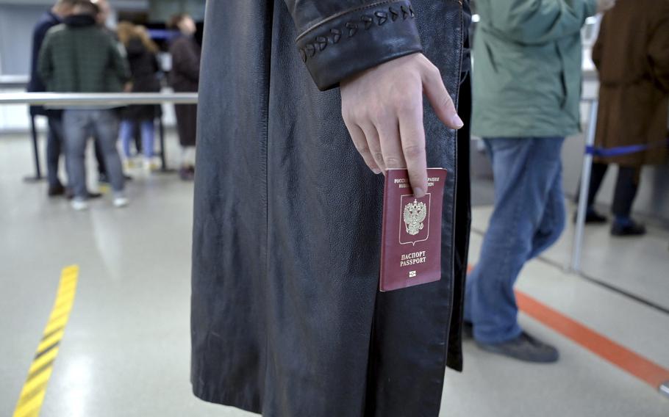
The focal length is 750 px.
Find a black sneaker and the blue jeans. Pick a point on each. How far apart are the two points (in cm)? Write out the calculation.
Black sneaker: pixel (524, 349), depth ≈ 289.2 cm
Blue jeans: pixel (514, 230), depth ≈ 272.7 cm
Difference across the image ≈ 47.2 cm
Depth difference = 289.2 − 272.7 = 16.5 cm
Straight-line distance = √(difference across the image² + depth difference²) = √(47.2² + 16.5²) = 50.0 cm
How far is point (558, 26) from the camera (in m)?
2.581
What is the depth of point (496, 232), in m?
2.766
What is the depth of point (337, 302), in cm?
162.6
